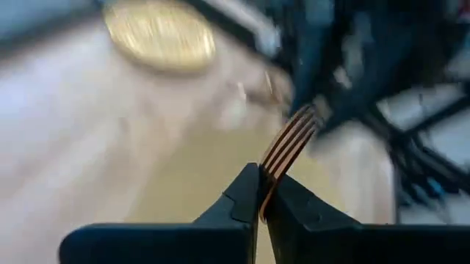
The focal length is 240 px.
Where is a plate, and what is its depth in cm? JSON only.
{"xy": [159, 34], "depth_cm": 46.7}
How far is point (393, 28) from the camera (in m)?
0.12
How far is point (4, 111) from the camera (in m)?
0.29
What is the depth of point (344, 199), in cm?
46.0
